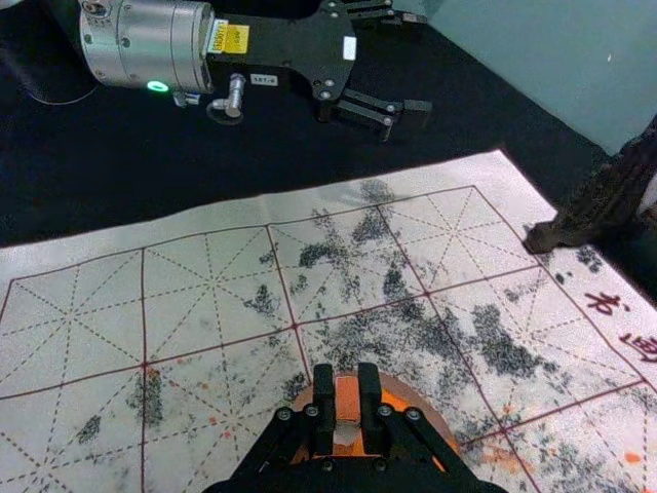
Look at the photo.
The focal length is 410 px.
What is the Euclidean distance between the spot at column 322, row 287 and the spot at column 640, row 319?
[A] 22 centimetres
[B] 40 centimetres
[A]
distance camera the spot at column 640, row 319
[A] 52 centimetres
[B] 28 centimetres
[B]
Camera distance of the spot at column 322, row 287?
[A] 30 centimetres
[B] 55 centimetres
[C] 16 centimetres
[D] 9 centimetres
[A]
